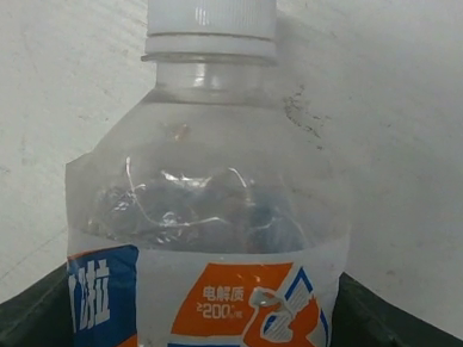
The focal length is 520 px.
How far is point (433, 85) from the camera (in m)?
0.147
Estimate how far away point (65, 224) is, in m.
0.174
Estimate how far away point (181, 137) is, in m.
0.105
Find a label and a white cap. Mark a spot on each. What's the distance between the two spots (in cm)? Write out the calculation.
Label: at (202, 327), depth: about 10.0 cm
White cap: at (213, 11), depth: about 10.6 cm
Gap in the image plane: about 6.3 cm
Depth gap = 10.6 - 10.0 = 0.6 cm
Straight-line distance = sqrt(gap in the image plane^2 + depth gap^2) = sqrt(6.3^2 + 0.6^2) = 6.3 cm
